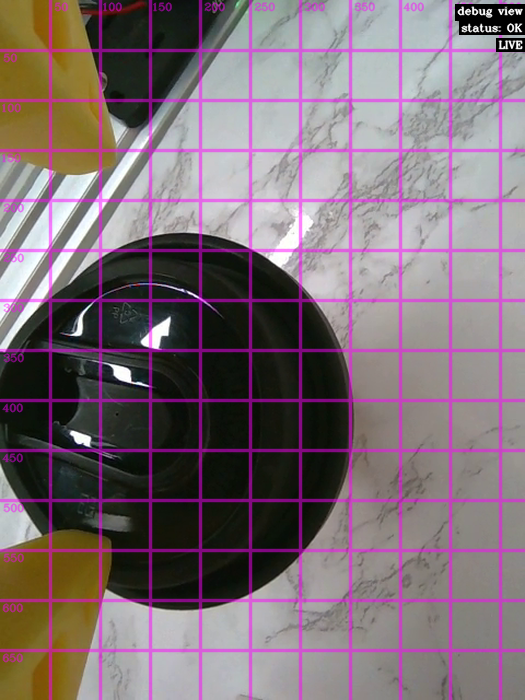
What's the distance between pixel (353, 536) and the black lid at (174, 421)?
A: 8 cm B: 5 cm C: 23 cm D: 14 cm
D
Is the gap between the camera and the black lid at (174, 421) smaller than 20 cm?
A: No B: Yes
B
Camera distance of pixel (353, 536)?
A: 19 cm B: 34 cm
A
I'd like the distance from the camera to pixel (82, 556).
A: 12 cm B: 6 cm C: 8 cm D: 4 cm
C
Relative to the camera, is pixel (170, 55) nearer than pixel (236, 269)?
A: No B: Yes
A
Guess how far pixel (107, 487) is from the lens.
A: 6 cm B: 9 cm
B
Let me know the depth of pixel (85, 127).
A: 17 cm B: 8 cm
B
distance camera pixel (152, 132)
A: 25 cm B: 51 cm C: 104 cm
A
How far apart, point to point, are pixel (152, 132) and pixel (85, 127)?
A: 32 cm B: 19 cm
B
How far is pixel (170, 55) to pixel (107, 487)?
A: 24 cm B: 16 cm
A
